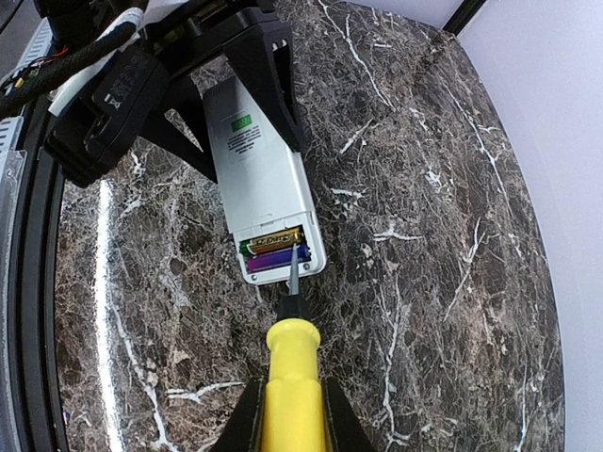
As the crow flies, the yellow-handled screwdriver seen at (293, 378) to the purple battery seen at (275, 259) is four inches.
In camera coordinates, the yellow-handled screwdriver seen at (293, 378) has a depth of three inches.
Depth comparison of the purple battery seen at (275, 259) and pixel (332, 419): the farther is the purple battery seen at (275, 259).
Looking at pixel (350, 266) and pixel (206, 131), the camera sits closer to pixel (206, 131).
